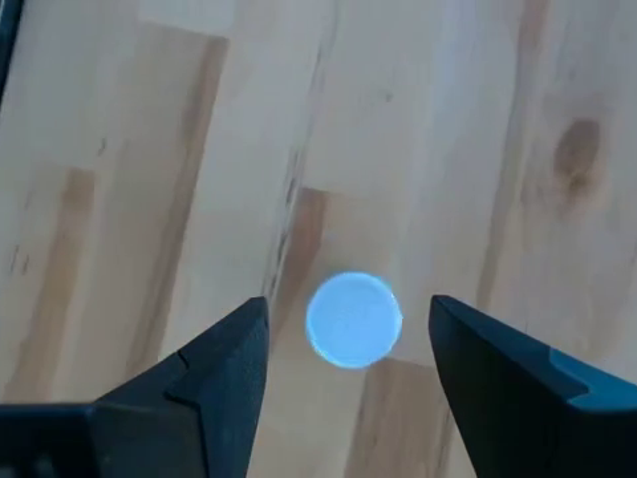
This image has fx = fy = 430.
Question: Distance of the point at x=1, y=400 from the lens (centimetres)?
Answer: ~18.4 centimetres.

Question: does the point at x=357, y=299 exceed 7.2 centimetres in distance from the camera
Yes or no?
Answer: Yes.

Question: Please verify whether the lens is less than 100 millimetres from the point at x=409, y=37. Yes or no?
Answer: No.

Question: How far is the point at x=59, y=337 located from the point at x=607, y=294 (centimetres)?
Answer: ~23.2 centimetres.

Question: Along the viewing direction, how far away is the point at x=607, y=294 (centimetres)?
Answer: ~17.7 centimetres.

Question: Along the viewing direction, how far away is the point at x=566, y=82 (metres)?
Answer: ~0.179 metres.

